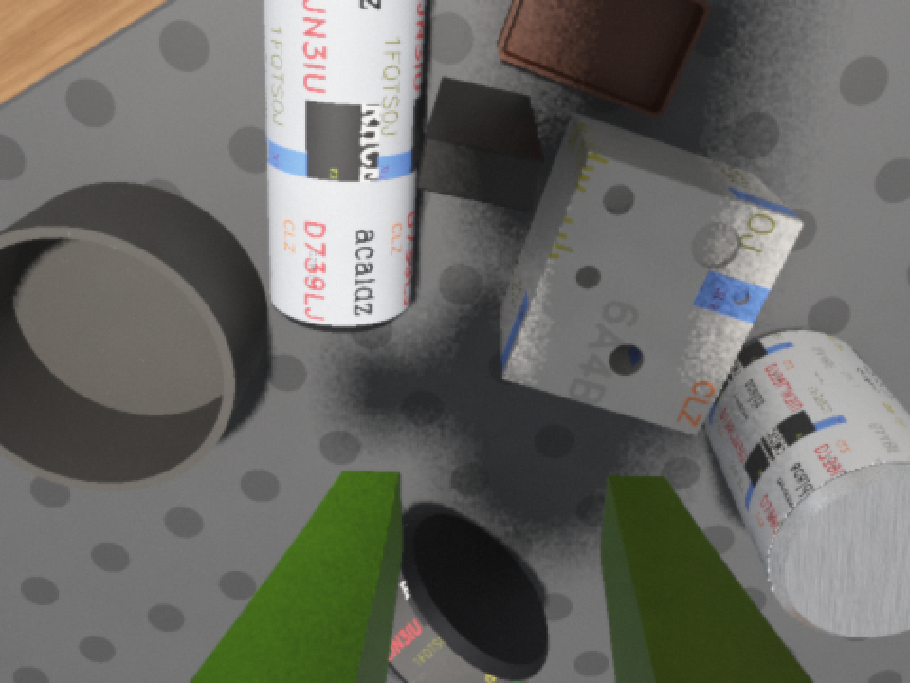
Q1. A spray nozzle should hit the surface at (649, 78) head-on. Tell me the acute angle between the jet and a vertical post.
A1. 0 degrees

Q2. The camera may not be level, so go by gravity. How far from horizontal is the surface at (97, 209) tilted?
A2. 90 degrees

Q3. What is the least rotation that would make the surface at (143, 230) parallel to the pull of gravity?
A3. 0 degrees

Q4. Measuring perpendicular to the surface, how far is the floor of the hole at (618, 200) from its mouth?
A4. 0.6 centimeters

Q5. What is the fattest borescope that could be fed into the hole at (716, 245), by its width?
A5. 1.6 centimeters

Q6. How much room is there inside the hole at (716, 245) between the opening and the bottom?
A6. 0.4 centimeters

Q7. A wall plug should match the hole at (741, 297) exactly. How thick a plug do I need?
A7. 0.6 centimeters

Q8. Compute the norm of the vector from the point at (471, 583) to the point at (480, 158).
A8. 20.5 centimeters

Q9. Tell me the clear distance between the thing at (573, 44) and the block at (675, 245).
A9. 1.0 centimeters

